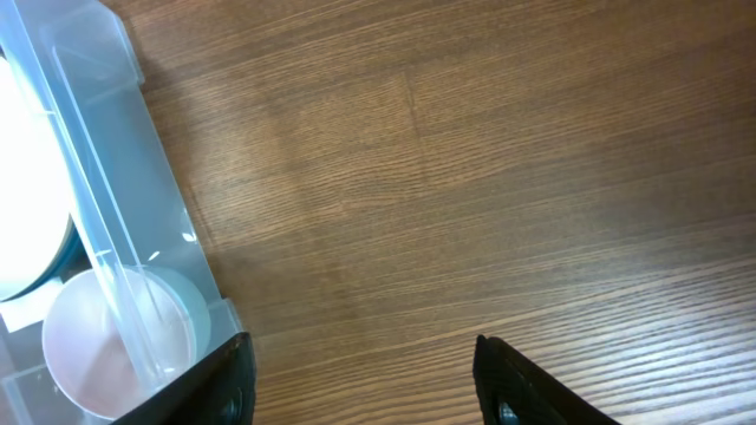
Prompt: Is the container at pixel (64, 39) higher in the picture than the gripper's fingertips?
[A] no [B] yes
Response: [B] yes

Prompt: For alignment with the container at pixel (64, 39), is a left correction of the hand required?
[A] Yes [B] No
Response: [A] Yes

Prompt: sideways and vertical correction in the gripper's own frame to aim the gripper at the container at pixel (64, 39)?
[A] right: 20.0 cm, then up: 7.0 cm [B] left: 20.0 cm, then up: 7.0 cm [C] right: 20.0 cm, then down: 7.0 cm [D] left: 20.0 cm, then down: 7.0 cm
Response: [B] left: 20.0 cm, then up: 7.0 cm

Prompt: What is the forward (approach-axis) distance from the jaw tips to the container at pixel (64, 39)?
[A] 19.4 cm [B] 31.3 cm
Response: [A] 19.4 cm

